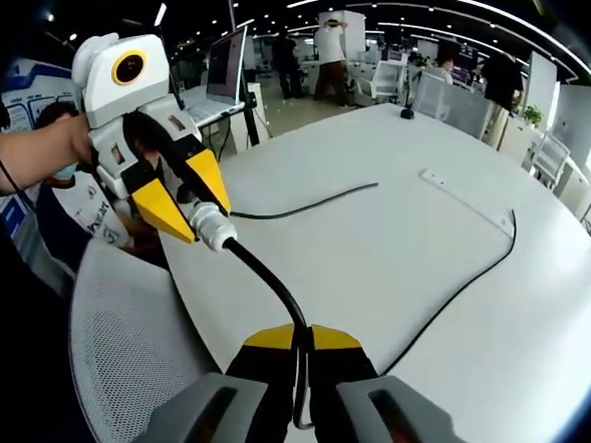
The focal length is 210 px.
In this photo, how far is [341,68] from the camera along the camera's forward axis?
282.3cm

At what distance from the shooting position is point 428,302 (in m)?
0.251

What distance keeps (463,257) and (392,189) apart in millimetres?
212

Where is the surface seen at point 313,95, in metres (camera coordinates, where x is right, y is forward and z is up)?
(0.364, 3.760, 2.550)

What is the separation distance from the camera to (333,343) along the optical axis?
8.3 cm

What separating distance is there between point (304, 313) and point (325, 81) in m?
3.931

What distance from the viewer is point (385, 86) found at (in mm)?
2238

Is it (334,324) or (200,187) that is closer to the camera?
(200,187)

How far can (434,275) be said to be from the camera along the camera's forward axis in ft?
0.919

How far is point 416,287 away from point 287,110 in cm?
363.7

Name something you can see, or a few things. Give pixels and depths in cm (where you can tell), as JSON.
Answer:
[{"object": "gland", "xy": [213, 230], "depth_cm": 11.7}, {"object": "loose wire", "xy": [308, 207]}, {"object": "black cable", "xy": [269, 280]}, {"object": "table", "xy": [368, 246], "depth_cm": 33.6}, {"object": "power strip", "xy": [464, 197], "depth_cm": 39.6}]

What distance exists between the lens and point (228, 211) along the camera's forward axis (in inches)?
5.32

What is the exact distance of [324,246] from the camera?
345mm

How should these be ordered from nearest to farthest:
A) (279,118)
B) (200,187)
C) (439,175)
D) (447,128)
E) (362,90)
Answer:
(200,187)
(439,175)
(447,128)
(362,90)
(279,118)

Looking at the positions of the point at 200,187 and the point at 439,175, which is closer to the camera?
the point at 200,187

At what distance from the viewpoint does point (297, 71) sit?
376.0cm

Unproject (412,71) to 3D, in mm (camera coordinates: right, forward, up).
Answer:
(1712, 2175, 2198)

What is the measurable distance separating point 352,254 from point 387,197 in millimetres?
167
